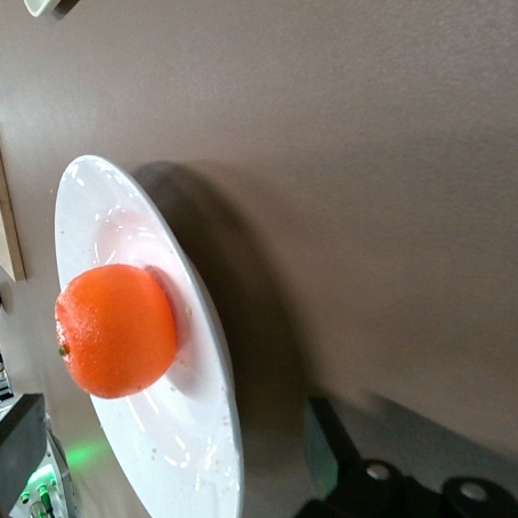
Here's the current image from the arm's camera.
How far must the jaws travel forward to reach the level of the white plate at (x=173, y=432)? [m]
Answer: ~0.107 m.
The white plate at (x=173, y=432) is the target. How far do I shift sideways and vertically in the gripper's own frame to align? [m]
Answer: Left: 0.010 m; down: 0.071 m.
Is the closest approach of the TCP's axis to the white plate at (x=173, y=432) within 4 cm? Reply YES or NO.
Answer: NO.
